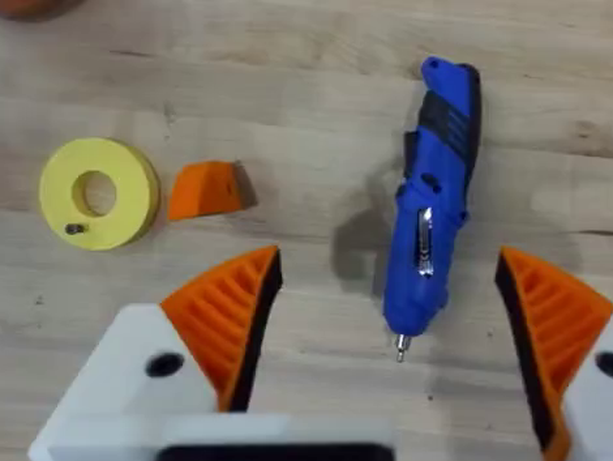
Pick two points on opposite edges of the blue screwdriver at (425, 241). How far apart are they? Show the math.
Actual span ≈ 22.1 cm
Endpoints: (408, 349), (454, 64)
Apparent span = √((454 - 408)² + (349 - 64)²) = 289 px
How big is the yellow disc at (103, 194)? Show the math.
Actual span ≈ 9.4 cm
Endpoints: (39, 194), (157, 194)
Apparent span = 157 - 39 = 118 px
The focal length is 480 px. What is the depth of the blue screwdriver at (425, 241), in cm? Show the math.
Distance from the camera = focal length · actual span / apparent span = 480 · 22.1 / 289 = 36.7 cm
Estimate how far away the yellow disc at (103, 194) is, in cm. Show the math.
Distance from the camera = focal length · actual span / apparent span = 480 · 9.4 / 118 = 38.2 cm
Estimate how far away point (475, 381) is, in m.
0.400
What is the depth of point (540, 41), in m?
0.377
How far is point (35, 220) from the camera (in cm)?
39.8
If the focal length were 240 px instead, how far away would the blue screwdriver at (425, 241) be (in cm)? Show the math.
Distance from the camera = focal length · actual span / apparent span = 240 · 22.1 / 289 = 18.4 cm
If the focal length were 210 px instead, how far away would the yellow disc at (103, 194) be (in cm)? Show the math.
Distance from the camera = focal length · actual span / apparent span = 210 · 9.4 / 118 = 16.7 cm
